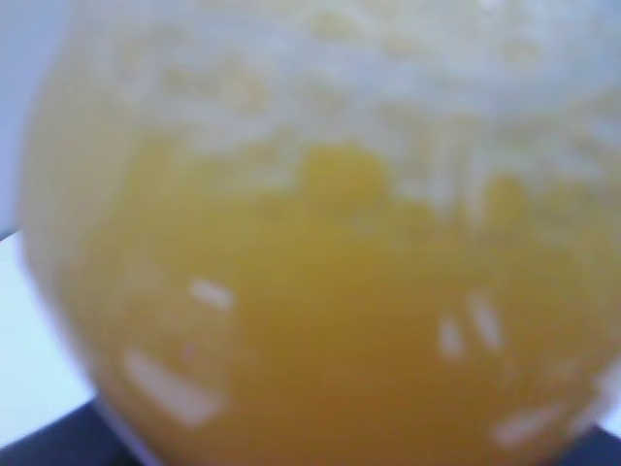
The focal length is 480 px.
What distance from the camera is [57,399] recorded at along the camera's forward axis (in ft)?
0.69

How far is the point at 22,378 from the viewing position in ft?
0.71

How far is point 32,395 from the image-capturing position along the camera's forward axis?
0.697ft

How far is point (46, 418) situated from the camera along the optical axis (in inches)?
8.13

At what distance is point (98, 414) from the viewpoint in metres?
0.07

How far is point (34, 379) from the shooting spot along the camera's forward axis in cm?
21.8

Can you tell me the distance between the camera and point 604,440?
6.8 cm

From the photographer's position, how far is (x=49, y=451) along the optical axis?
0.06 meters

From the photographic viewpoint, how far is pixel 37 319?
23.8 cm
